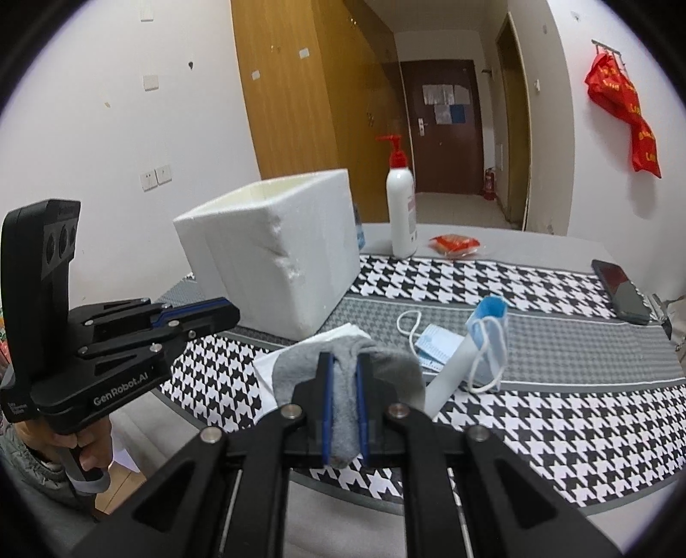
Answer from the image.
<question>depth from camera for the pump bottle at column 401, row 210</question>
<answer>38.3 centimeters</answer>
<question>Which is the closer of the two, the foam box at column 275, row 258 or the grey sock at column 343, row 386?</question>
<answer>the grey sock</answer>
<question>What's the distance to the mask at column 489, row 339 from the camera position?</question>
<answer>16.6 centimeters</answer>
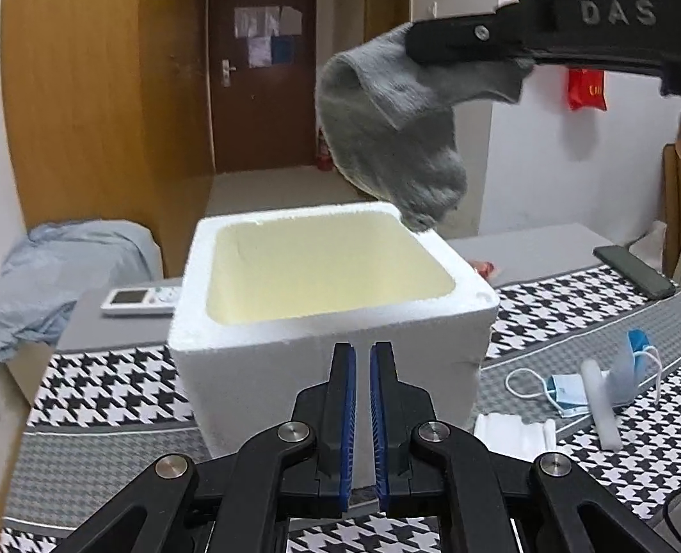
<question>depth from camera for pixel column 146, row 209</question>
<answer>131.3 centimeters</answer>
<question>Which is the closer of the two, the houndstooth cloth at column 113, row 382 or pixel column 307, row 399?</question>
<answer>pixel column 307, row 399</answer>
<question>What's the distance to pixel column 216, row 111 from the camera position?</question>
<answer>342.1 centimeters</answer>
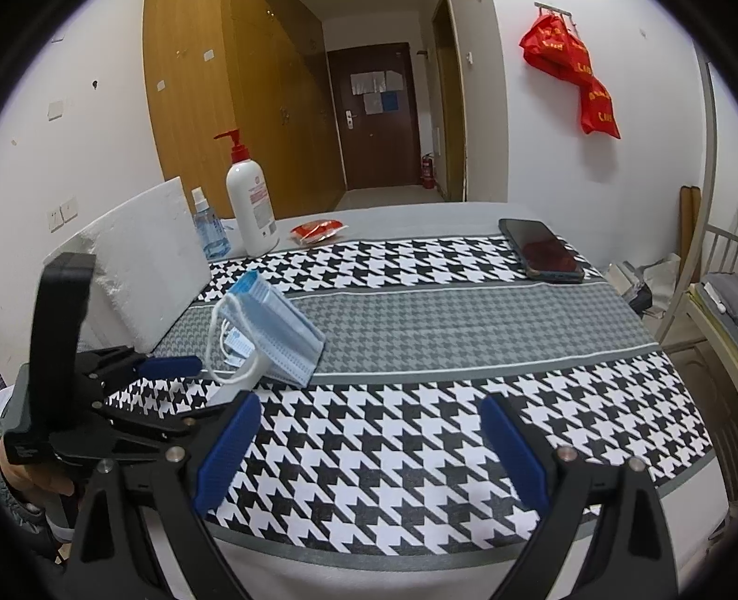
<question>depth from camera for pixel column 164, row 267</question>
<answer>27.9 centimeters</answer>
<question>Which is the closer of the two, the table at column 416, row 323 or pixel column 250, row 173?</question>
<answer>the table at column 416, row 323</answer>
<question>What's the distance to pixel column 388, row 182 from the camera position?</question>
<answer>366.7 centimeters</answer>
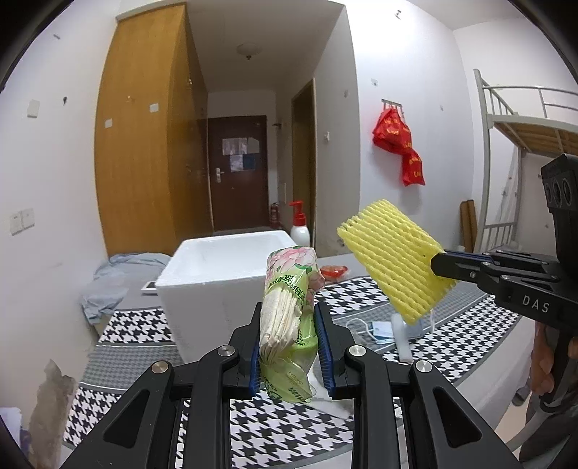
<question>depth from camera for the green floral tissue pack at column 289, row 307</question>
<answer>9.0 centimeters</answer>
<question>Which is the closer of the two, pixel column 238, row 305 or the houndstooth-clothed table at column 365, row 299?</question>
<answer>pixel column 238, row 305</answer>
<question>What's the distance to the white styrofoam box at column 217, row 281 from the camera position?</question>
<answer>21.6 centimeters</answer>
